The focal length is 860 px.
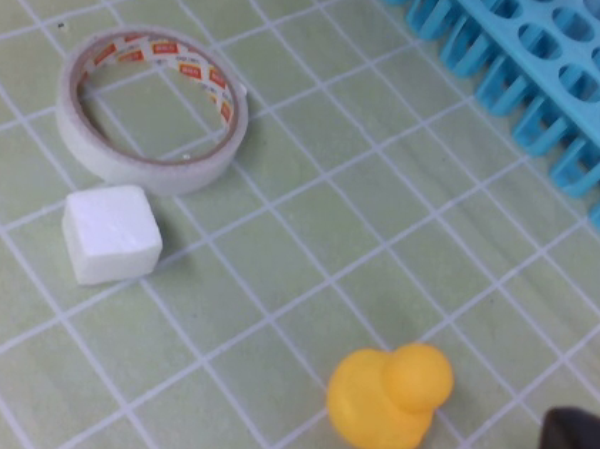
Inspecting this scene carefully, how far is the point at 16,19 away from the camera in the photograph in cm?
44.0

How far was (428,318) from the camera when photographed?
431 mm

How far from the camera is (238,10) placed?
1.640 ft

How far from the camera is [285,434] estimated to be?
0.370m

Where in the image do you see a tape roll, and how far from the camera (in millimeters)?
(148, 52), 451 millimeters

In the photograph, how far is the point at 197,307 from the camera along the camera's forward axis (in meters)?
0.388

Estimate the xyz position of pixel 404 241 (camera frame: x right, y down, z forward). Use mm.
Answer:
(54, 9, 452)

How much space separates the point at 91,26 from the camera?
0.455 m

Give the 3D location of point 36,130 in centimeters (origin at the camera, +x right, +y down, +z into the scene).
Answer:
(-12.7, -4.5, 40.9)

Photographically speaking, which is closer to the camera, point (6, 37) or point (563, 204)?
point (6, 37)

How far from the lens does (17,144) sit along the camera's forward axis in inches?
15.78

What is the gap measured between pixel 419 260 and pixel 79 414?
193 mm

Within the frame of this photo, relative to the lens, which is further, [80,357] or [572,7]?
[572,7]

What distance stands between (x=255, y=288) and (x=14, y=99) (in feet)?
0.491

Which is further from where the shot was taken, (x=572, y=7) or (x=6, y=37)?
(x=572, y=7)

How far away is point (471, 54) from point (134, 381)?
290mm

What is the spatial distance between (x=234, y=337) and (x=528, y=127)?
0.241 meters

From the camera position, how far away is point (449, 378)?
14.39 inches
